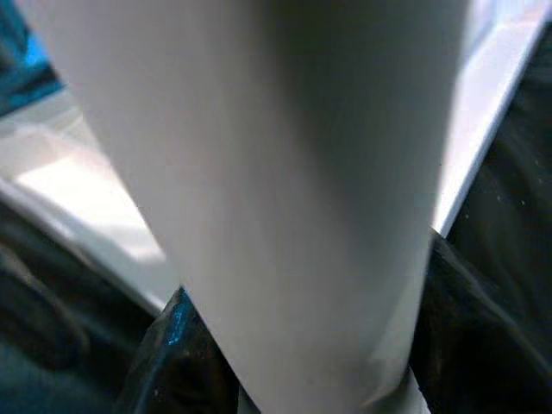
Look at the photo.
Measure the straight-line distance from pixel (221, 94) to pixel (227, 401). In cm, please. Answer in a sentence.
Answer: From pixel (221, 94) to pixel (227, 401) it is 5.3 centimetres.
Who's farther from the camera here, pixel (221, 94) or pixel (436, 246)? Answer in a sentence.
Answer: Checking pixel (221, 94) against pixel (436, 246), the farther from the camera turns out to be pixel (436, 246).
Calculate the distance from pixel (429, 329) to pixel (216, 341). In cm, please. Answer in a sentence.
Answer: The vector from pixel (429, 329) to pixel (216, 341) has a length of 3.9 centimetres.
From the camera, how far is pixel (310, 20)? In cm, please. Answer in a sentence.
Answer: Along the camera's viewing axis, pixel (310, 20) is 4.1 centimetres out.
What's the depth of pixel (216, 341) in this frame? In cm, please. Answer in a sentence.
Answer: The estimated depth of pixel (216, 341) from the camera is 6.4 centimetres.
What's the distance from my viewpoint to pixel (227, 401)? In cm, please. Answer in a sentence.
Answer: The distance between the camera and pixel (227, 401) comes out to 6.3 centimetres.
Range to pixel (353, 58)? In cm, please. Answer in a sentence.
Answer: The camera is separated from pixel (353, 58) by 4.5 centimetres.
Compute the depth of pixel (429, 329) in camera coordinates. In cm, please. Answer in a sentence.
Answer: From the viewpoint of this photo, pixel (429, 329) is 6.2 centimetres away.
